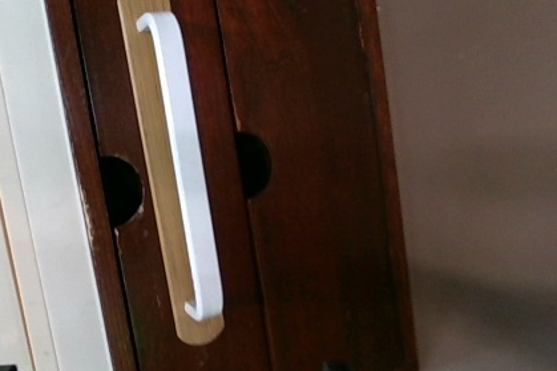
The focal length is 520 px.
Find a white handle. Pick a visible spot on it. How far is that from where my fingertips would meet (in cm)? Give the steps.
Where the fingertips would meet: pixel (167, 345), depth ≈ 16.3 cm
White handle: pixel (206, 305), depth ≈ 26.9 cm
Forward = object depth - fingertip depth = 26.9 - 16.3 = 10.6 cm
Right of the fingertips ≈ 1.3 cm
Down from the fingertips ≈ 1.3 cm
Straight-line distance = sqrt(forward^2 + right^2 + down^2) = sqrt(10.6^2 + 1.3^2 + 1.3^2) = 10.8 cm
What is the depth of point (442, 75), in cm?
29.3
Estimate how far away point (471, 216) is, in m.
0.291
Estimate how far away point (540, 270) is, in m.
0.257
